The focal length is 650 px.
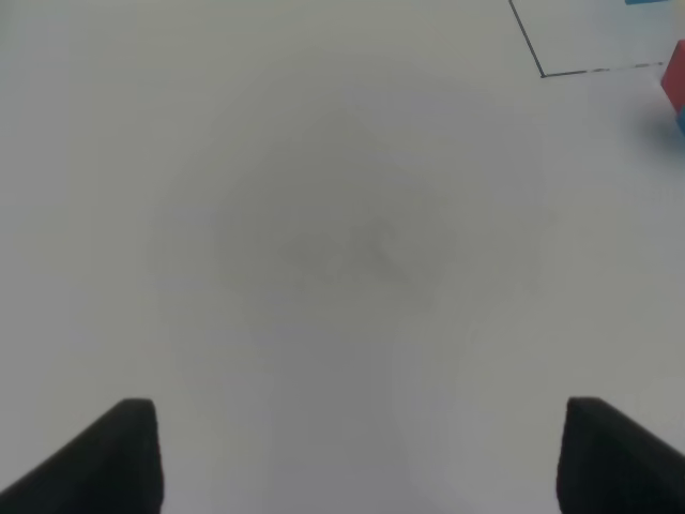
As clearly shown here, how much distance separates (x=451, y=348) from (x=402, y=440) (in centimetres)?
6.3

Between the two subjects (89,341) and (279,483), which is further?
(89,341)

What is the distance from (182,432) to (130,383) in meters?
0.045

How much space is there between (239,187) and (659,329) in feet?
0.938

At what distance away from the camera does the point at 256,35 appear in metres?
0.562

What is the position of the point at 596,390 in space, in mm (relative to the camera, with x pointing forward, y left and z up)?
(367, -143, -76)

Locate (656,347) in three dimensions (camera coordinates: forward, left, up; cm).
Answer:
(38.1, -18.3, -5.4)

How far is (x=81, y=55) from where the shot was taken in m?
0.553

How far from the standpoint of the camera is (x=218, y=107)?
511 millimetres

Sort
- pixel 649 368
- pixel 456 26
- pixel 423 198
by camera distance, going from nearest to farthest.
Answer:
pixel 649 368, pixel 423 198, pixel 456 26

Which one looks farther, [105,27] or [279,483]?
[105,27]

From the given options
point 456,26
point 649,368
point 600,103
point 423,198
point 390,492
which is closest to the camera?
point 390,492

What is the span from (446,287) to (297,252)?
10.0cm

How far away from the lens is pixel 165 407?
0.369 m

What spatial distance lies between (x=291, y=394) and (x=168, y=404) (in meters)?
0.069

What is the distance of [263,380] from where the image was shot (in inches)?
14.82

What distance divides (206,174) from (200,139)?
3.6 cm

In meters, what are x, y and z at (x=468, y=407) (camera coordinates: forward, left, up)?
(0.363, -0.071, -0.085)

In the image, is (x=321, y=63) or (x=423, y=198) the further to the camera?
(x=321, y=63)

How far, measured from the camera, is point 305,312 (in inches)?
15.82

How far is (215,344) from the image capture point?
39.1 cm

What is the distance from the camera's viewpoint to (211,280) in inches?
16.45

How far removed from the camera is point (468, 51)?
54.1 cm
